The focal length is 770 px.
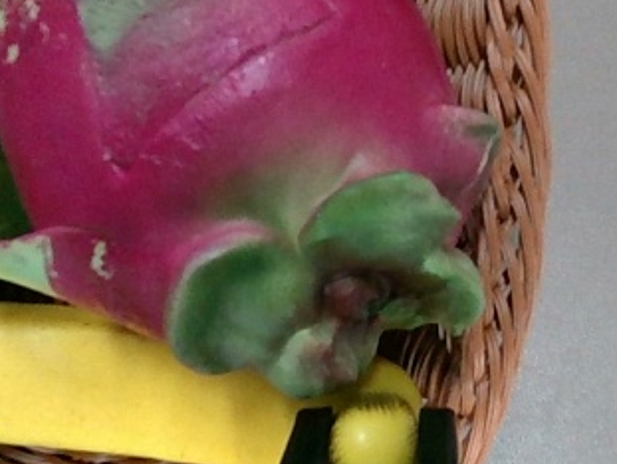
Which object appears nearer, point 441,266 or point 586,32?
point 441,266

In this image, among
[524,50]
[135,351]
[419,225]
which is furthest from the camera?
[135,351]

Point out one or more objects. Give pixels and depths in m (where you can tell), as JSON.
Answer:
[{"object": "wicker basket", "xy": [504, 112]}, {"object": "dragon fruit", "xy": [205, 98], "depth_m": 0.129}, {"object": "yellow banana", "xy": [28, 385], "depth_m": 0.198}]

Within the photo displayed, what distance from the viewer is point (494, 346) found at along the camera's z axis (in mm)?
177

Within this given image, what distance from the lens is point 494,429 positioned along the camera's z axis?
179mm

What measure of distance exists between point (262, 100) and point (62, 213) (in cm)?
4.3

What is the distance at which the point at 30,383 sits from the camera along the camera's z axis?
19.8 cm

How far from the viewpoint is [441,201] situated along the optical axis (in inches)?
5.29

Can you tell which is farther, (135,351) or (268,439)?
(135,351)

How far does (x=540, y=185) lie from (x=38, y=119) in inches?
4.12

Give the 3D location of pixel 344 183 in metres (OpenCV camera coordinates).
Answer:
(0.006, -0.008, 0.131)

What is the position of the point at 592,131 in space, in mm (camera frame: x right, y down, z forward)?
(92, -32, 238)

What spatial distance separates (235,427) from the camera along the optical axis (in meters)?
0.176

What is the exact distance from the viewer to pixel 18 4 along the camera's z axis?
0.479ft

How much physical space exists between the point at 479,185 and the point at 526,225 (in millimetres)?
28

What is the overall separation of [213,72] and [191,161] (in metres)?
0.015

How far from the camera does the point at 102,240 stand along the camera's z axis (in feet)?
0.460

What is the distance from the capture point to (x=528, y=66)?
0.168 meters
